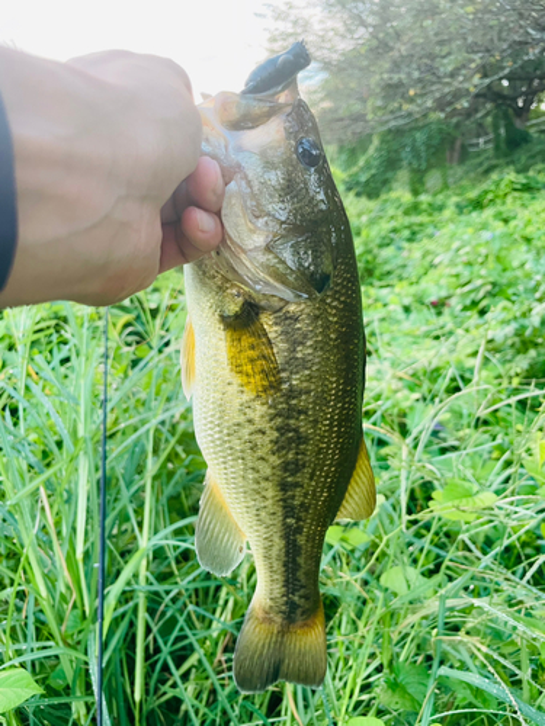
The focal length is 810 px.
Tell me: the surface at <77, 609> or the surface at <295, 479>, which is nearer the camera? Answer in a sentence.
I'd say the surface at <295, 479>.
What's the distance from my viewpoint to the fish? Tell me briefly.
About 408 mm.
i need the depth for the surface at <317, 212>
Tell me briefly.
395 mm or so.
